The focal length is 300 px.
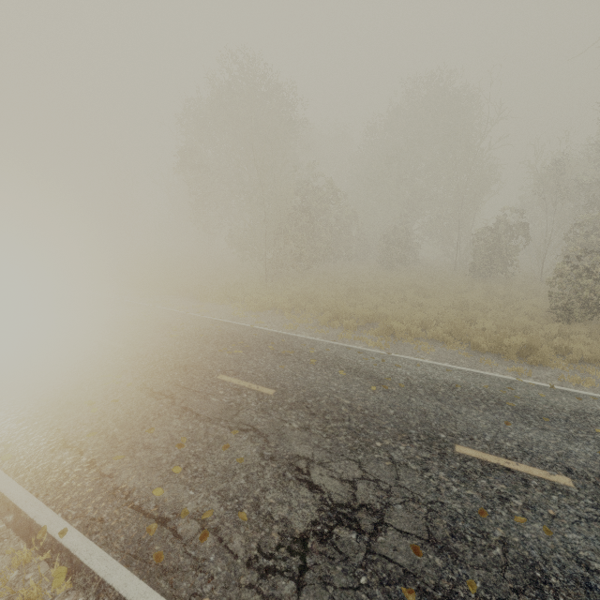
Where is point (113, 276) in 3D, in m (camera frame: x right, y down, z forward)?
(-11.91, -1.53, 19.20)

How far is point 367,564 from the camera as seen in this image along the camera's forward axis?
3.27 m

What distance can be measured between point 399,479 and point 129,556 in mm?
3490

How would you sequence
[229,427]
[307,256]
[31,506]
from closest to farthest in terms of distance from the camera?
[31,506]
[229,427]
[307,256]

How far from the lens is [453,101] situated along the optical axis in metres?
25.2

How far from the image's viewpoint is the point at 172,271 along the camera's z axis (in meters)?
22.4

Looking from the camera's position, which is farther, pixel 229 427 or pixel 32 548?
pixel 229 427

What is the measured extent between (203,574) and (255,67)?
2591 cm

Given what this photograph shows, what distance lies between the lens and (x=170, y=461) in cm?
460

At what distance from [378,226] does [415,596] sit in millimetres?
33723

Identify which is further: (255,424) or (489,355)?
(489,355)

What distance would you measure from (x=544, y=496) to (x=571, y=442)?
1.71m

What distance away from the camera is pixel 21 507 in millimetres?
3908

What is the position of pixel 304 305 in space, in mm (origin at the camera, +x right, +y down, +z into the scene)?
(194, 237, 13789)

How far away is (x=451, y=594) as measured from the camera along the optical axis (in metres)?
3.02

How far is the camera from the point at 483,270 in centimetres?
2161

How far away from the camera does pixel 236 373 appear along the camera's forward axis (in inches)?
284

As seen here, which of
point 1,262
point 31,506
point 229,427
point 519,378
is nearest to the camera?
point 31,506

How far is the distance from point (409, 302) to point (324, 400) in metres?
9.88

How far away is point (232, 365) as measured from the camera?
7.64 m

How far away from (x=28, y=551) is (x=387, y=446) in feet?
15.9

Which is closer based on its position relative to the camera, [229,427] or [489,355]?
[229,427]

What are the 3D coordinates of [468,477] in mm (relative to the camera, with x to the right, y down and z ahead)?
(2454, 2591, 4375)
